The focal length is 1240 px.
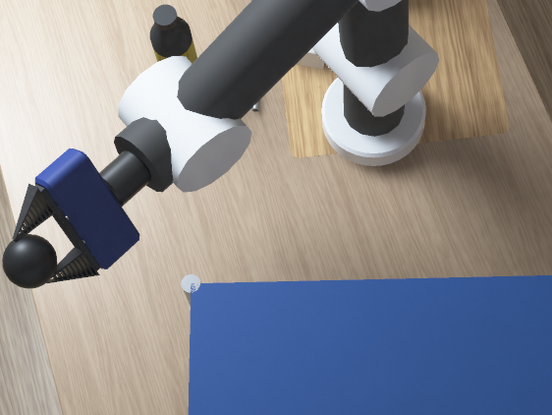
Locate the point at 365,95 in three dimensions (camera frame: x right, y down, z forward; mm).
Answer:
(104, -128, 1432)

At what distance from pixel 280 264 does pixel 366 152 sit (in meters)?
0.179

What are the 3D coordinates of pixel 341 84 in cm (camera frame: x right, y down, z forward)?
(8.5, -16.1, 161.9)

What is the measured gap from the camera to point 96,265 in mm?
1318

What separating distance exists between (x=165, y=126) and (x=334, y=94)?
0.364 meters

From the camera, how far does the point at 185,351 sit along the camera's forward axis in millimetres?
1535

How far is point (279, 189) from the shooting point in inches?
63.32

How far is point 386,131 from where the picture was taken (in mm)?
1582

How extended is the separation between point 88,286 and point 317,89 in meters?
0.400

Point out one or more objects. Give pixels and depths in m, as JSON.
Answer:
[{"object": "ball", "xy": [29, 262], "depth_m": 1.252}]

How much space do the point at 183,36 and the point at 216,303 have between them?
46.9cm

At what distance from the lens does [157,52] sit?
1.585 meters

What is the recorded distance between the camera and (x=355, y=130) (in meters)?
1.594

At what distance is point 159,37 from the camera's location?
1559 millimetres

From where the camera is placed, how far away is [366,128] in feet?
5.155
